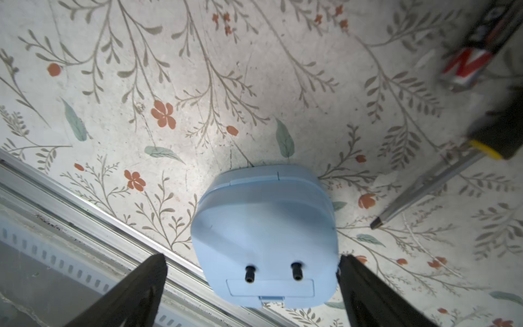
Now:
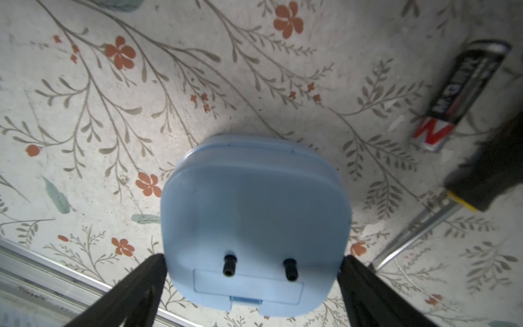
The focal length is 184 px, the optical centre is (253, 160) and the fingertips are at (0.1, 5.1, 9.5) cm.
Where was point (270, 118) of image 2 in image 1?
[292, 46]
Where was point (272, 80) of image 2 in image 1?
[299, 0]
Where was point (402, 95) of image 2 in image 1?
[437, 25]
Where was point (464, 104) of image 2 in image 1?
[507, 28]
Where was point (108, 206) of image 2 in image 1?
[122, 135]
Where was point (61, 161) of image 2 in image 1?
[81, 83]
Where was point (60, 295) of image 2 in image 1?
[74, 226]
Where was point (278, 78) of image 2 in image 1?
out of view
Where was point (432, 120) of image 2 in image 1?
[466, 51]
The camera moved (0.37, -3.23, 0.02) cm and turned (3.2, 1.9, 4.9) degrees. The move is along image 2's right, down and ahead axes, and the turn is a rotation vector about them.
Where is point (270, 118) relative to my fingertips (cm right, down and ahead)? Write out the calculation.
Same point in image 1: (292, 46)
Lens distortion: small
With the camera's turn undone = (292, 46) rotated by (-3.2, -1.9, -4.9) degrees = (275, 58)
Parallax in y = 58 − 118 = -60 px
Pixels from centre = 58 − 160 = -102 px
Depth = (focal length × move down − pixels from centre × move ahead) / parallax = (184 × (-3.23) − (-102) × 0.02) / (-60) = (-594.32 − (-2.04)) / (-60) = -592.28 / (-60) = 9.9 cm
Right of the camera ≈ 0.9 cm
Down from the camera ≈ -2.1 cm
From the fingertips = (right, down, depth) − fingertips = (0.9, -2.1, 9.9) − (0.1, 5.1, 9.5) = (0.8, -7.2, 0.4) cm
If I closed now, would that point be between the fingertips? no
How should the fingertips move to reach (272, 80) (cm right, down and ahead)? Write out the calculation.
Same point in image 1: (299, 0)
Lens distortion: small
With the camera's turn undone = (299, 0) rotated by (-3.2, -1.9, -4.9) degrees = (278, 15)
Parallax in y = 15 − 80 = -65 px
Pixels from centre = 15 − 160 = -145 px
Depth = (focal length × move down − pixels from centre × move ahead) / parallax = (184 × (-3.23) − (-145) × 0.02) / (-65) = (-594.32 − (-2.9)) / (-65) = -591.42 / (-65) = 9.1 cm
Right of the camera ≈ 1.0 cm
Down from the camera ≈ -3.7 cm
From the fingertips = (right, down, depth) − fingertips = (1.0, -3.7, 9.1) − (0.1, 5.1, 9.5) = (0.9, -8.8, -0.4) cm
If I closed now, would that point be between the fingertips? no
